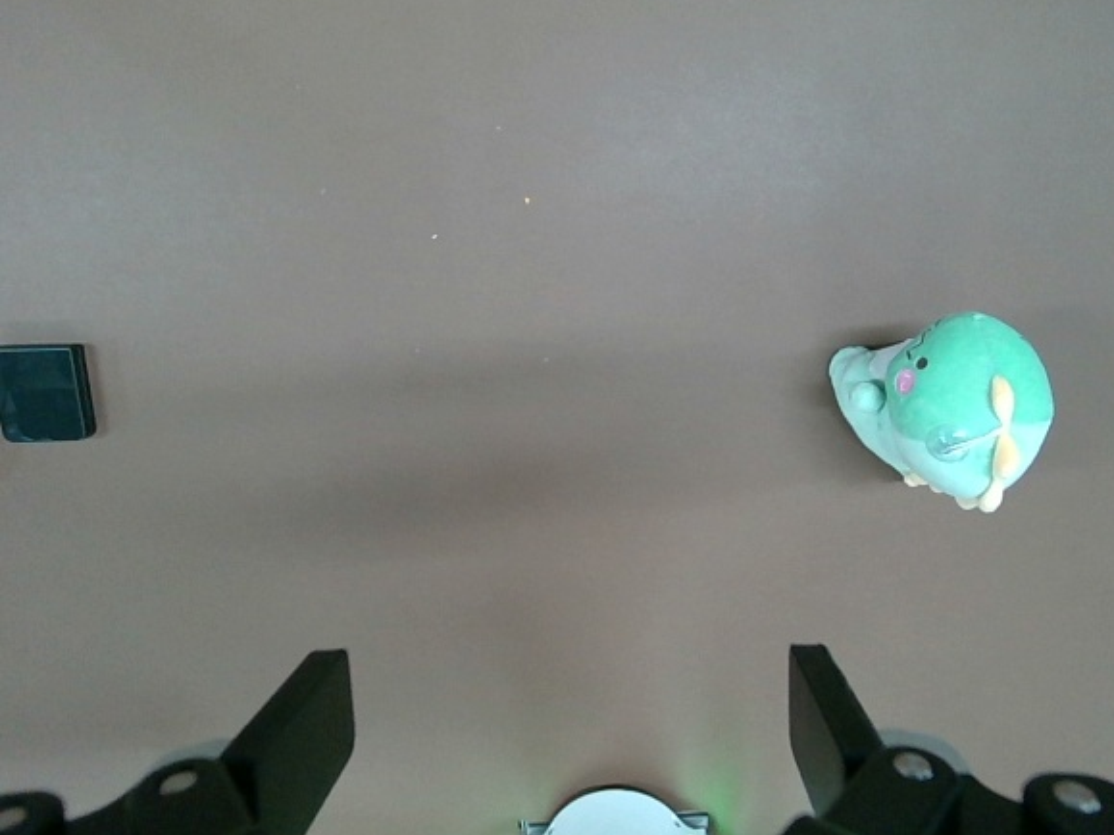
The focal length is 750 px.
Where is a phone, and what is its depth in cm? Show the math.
Pixel: (47, 395)
Opposite edges: (48, 345), (48, 441)
Span in the image = 441 − 345 = 96 px
Real span ≈ 8.5 cm
Distance from the camera = focal length × real span ÷ span in the image = 750 × 8.5 ÷ 96 = 66.4 cm
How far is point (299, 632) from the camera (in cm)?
69.8
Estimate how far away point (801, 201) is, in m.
0.61
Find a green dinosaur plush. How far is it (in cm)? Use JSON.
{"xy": [953, 406], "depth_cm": 47.1}
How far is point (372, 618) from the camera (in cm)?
69.3
